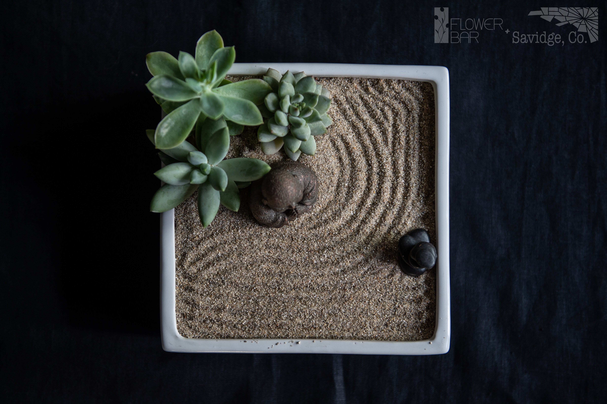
[request] Does the green succulent rosette @ [201, 91] fall at a range of less than 620 millimetres from the camera?
[reply] yes
[request] I'd like the distance from the camera to the white ceramic planter @ [333, 344].
[reply] About 325 millimetres from the camera.
[request] What distance separates the spot at [33, 39] from the green succulent rosette @ [201, 91]?
[reply] Estimated: 225 millimetres.
[request] Could you check if the spot at [33, 39] is closer to the camera than 300 millimetres?
[reply] no
[request] Between the spot at [440, 167] and the white ceramic planter @ [333, 344], how far is it?
[reply] Around 147 millimetres.
